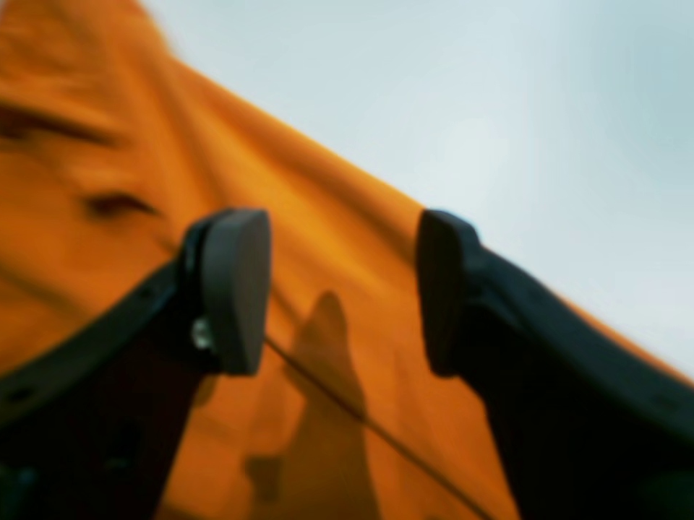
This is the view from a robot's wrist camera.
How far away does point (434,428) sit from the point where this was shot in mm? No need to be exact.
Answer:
Approximately 162 mm.
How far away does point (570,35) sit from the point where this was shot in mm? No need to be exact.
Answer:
Approximately 199 mm.
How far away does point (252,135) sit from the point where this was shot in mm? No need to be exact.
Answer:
Approximately 213 mm.
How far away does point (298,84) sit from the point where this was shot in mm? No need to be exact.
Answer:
Approximately 219 mm.
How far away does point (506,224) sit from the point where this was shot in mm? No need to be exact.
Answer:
Approximately 180 mm.
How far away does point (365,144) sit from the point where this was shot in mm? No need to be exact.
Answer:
Approximately 202 mm.
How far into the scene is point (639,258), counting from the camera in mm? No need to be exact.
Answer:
Approximately 166 mm.
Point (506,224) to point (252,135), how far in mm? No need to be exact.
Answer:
Approximately 137 mm.
